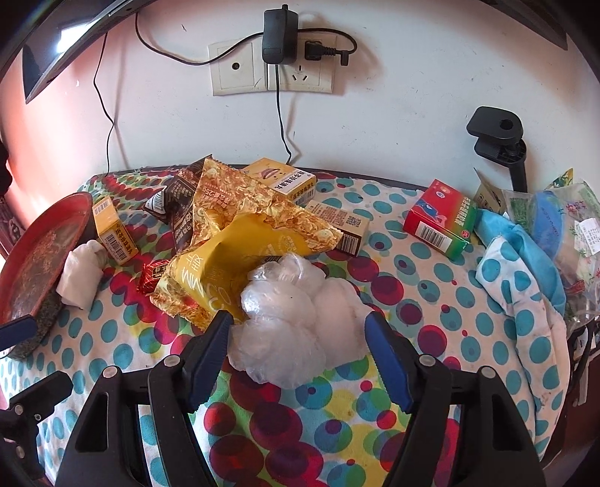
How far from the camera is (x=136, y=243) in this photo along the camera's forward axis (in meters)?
0.22

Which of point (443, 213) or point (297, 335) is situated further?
point (443, 213)

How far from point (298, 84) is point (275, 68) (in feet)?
0.12

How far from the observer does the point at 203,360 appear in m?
0.07

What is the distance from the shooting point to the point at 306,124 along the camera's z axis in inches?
11.43

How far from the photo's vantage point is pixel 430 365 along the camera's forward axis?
67 millimetres

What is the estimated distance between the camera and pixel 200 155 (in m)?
0.37

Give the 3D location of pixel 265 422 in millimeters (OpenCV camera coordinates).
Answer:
(-21, 110, 117)

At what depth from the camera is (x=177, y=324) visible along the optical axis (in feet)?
0.52

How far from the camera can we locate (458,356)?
14.3cm

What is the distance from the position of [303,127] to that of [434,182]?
20.2cm

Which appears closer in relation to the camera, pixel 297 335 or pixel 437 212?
pixel 297 335

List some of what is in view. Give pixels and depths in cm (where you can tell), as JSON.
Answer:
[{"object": "crumpled clear bag", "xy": [296, 318]}, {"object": "red-green box", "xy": [439, 219], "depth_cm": 21.2}, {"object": "tray", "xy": [38, 259]}, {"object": "gold packet", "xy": [244, 210]}]

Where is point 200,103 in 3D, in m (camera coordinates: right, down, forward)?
(-0.161, -0.245, 0.293)

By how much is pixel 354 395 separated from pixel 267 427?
6.2 centimetres

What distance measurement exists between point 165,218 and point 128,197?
0.493 ft

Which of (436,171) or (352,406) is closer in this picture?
(352,406)

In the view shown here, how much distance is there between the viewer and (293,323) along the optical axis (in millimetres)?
113
